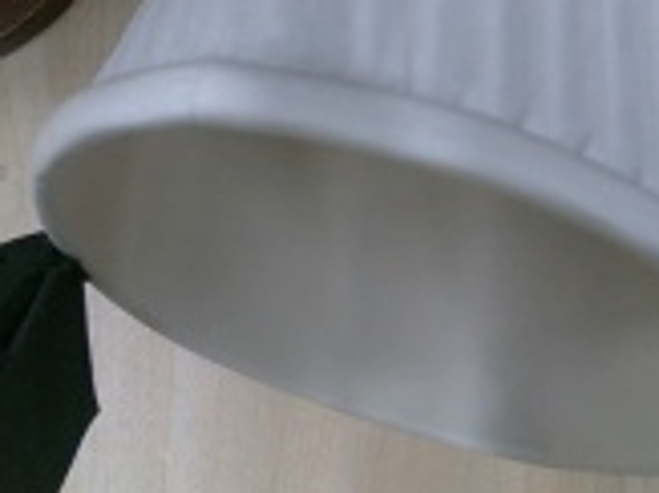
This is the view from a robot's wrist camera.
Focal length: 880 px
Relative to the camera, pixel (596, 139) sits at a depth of 5.1 cm.
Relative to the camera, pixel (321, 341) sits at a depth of 10.2 cm.
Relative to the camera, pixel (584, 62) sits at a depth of 5.2 cm.
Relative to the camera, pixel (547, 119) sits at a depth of 5.0 cm.
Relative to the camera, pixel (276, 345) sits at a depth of 10.3 cm.
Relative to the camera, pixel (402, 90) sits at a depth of 5.1 cm.
